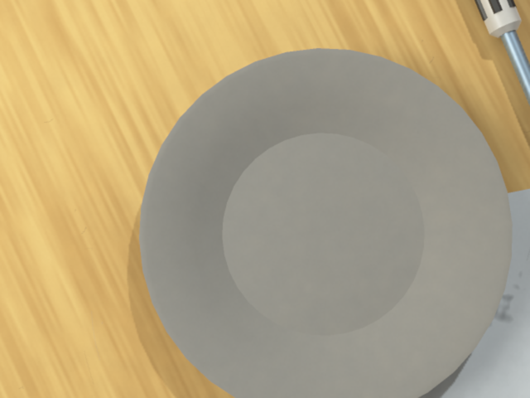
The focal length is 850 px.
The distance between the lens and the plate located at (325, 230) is 410mm.
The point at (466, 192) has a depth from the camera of 402mm.
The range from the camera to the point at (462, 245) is 402mm.
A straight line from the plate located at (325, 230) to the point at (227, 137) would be 65mm long.
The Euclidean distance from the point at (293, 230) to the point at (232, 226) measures 29mm.
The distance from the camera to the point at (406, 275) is 408mm.
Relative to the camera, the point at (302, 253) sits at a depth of 409mm.
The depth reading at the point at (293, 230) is 410mm.
